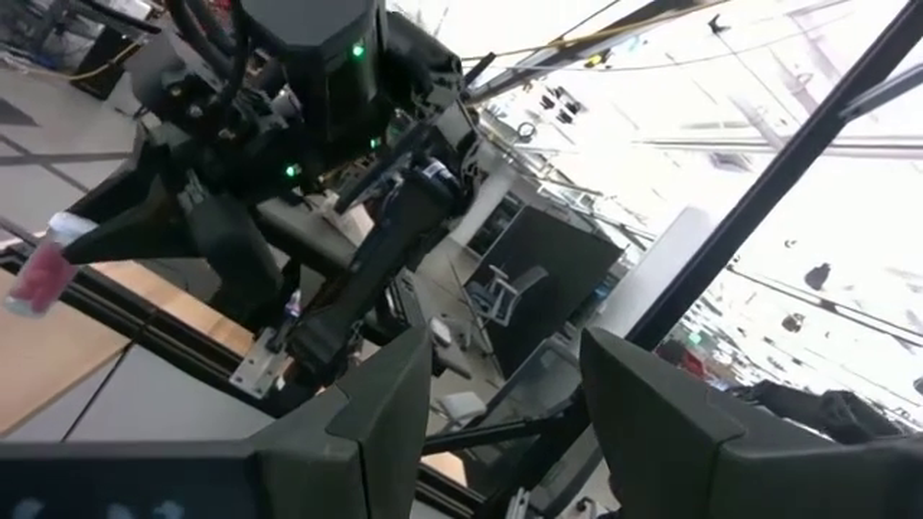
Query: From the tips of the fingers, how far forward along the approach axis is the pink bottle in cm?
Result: 15.3 centimeters
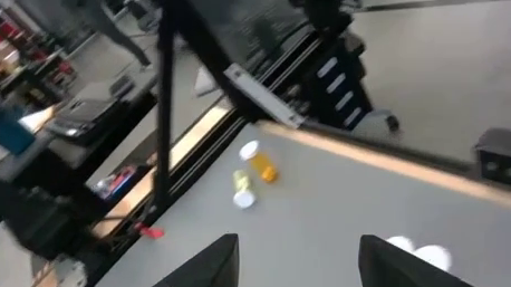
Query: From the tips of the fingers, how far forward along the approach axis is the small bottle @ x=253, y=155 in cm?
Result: 37.1 centimeters
